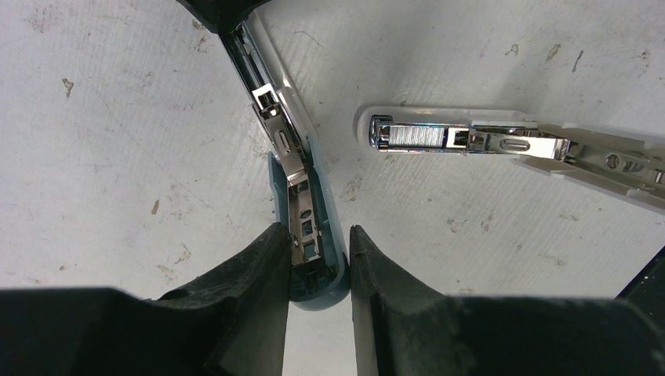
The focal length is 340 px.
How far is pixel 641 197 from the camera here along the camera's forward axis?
0.446 ft

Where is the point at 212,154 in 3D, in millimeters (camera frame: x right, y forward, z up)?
(-79, 227, 25)

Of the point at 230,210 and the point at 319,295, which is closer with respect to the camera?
the point at 319,295

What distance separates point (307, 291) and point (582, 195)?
0.692 feet

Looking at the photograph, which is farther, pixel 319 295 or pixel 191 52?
pixel 191 52

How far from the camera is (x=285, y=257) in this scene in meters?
0.115

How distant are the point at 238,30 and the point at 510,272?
9.87 inches

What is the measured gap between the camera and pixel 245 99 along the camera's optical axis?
214mm

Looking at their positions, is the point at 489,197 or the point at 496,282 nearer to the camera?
the point at 489,197

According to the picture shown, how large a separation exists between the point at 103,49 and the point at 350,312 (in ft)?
0.821

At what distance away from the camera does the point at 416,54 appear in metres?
0.204

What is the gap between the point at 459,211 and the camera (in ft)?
0.786

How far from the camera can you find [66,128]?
22.2cm

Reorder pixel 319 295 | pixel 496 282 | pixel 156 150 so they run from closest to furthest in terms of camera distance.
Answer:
pixel 319 295
pixel 156 150
pixel 496 282

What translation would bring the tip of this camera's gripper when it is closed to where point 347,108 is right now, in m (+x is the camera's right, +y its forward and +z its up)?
(0.016, 0.066, 0.070)

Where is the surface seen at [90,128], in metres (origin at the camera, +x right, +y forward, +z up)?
(-0.159, 0.222, 0.042)

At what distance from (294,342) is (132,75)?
0.232 m

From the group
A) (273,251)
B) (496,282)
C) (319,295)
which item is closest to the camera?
(273,251)

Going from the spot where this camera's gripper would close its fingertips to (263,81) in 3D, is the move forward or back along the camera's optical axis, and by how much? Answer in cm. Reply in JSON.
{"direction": "forward", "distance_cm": 4.1}

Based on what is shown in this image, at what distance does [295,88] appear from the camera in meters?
0.212

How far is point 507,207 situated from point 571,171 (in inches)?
2.92

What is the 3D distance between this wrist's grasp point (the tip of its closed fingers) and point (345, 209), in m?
0.092

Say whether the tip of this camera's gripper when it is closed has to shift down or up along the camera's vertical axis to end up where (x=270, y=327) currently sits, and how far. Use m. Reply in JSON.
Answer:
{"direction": "down", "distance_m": 0.020}

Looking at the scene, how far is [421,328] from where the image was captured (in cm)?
3.7

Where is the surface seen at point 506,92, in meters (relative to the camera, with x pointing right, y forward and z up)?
(0.110, 0.211, 0.062)

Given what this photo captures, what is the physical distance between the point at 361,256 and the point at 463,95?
0.506ft

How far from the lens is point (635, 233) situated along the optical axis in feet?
0.800
